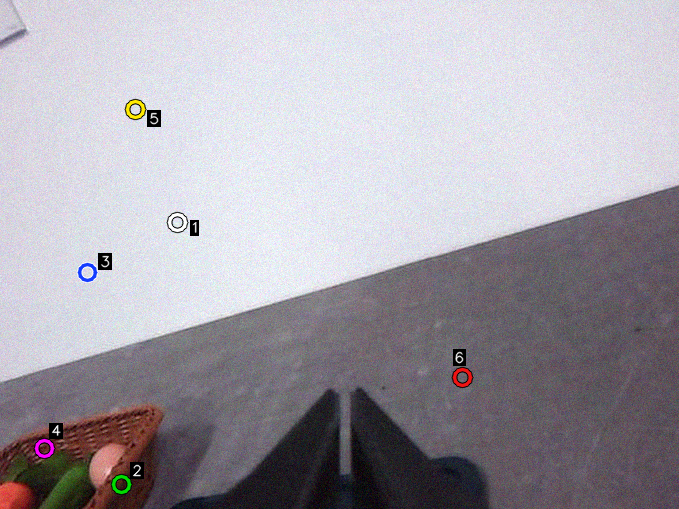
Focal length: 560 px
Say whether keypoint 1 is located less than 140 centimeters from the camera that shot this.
yes
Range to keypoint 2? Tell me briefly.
About 44.9 centimeters from the camera.
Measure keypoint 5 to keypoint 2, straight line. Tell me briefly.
~50.5 centimeters
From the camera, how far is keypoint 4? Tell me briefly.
Looks like 57.4 centimeters.
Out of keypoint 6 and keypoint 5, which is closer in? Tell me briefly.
Keypoint 6 is closer to the camera.
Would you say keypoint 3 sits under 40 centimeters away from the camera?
no
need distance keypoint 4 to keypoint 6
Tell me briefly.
Somewhere around 42.7 centimeters.
